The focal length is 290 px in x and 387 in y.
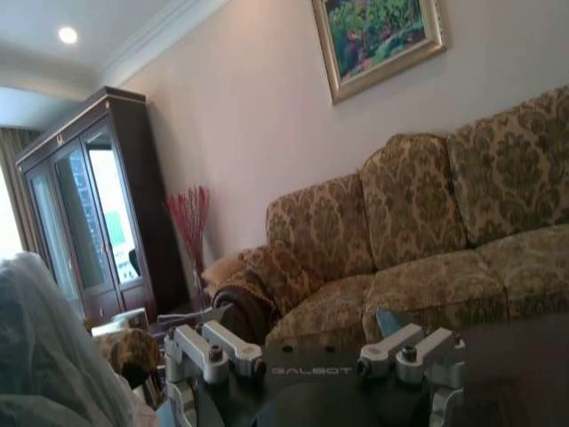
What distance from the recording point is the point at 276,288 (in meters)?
1.67

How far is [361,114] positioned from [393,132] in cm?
25.3

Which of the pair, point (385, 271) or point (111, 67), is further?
point (111, 67)

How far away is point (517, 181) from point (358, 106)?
104.3 centimetres

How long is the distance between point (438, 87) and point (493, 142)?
50.8 cm

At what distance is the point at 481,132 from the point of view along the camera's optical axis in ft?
5.33

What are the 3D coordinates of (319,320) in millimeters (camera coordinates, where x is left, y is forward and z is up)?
(-159, 1428, -379)

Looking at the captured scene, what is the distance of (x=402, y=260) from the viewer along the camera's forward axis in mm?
1755

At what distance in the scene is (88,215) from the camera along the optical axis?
2.81 metres

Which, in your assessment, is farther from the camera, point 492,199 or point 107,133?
point 107,133

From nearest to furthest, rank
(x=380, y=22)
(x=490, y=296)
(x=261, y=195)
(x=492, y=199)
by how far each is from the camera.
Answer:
(x=490, y=296) → (x=492, y=199) → (x=380, y=22) → (x=261, y=195)

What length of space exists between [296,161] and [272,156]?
0.716 ft

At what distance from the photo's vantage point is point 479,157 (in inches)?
63.44

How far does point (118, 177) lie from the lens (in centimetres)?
260.0

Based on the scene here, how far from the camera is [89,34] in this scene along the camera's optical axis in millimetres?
2610

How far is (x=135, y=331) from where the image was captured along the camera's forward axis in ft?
4.62

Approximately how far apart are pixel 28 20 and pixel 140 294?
1868 millimetres

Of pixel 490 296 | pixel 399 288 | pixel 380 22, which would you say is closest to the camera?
pixel 490 296

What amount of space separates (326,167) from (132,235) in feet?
5.74

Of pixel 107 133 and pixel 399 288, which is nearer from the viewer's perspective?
pixel 399 288

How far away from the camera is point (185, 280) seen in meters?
2.94

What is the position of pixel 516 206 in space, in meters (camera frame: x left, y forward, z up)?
(-1.211, 1.515, 0.044)

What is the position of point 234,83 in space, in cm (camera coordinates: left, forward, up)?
(46.0, 251.3, 87.8)
